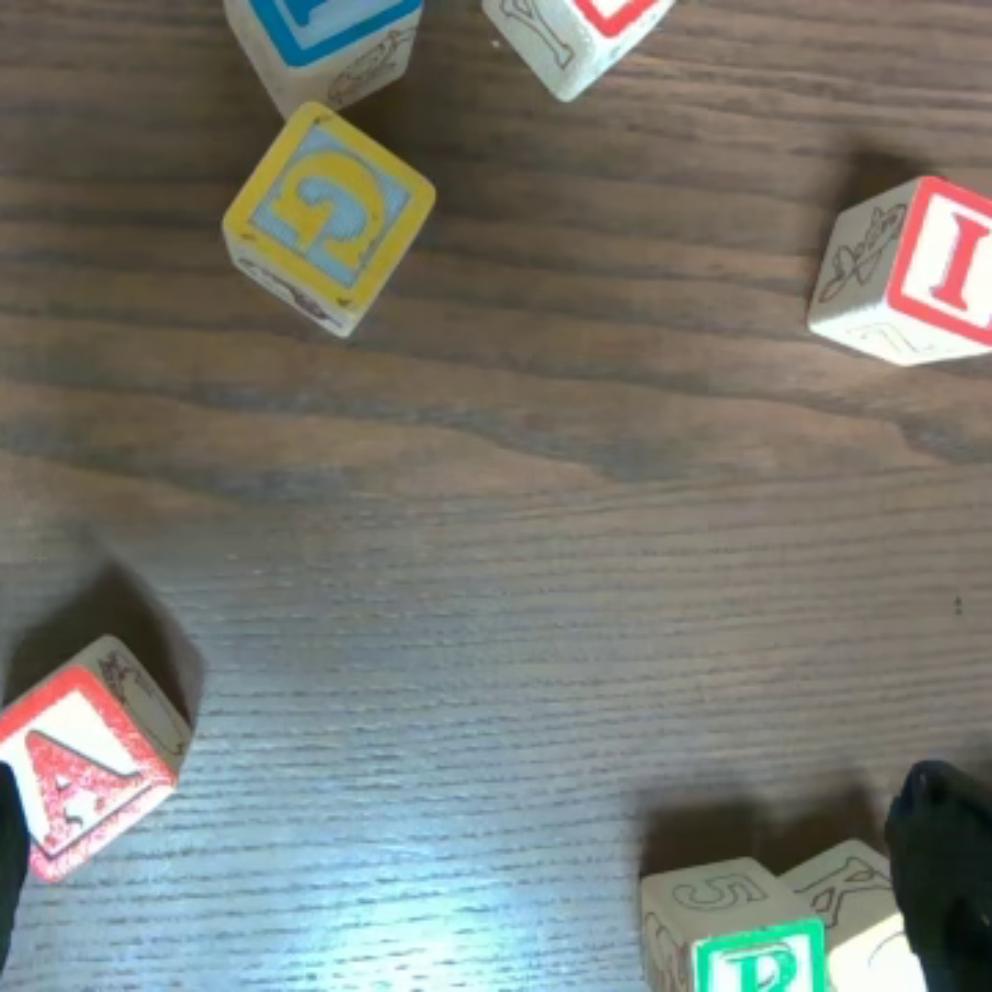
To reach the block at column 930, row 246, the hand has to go right.
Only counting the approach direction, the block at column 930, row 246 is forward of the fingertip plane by 12.2 cm.
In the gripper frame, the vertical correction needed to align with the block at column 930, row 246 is 3.7 cm up.
